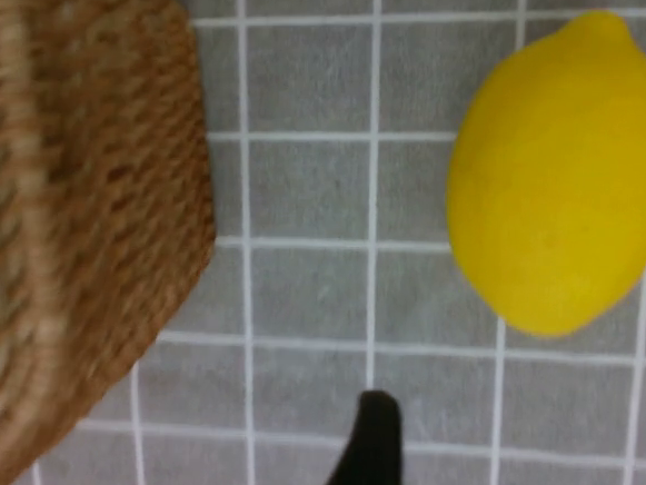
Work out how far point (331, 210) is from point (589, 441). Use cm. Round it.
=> Around 13 cm
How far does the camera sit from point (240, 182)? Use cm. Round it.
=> Around 26 cm
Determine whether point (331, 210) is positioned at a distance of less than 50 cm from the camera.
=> Yes
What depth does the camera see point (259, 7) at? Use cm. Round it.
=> Around 25 cm
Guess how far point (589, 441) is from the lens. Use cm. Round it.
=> Around 26 cm
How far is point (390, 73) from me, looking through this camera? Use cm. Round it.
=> Around 25 cm
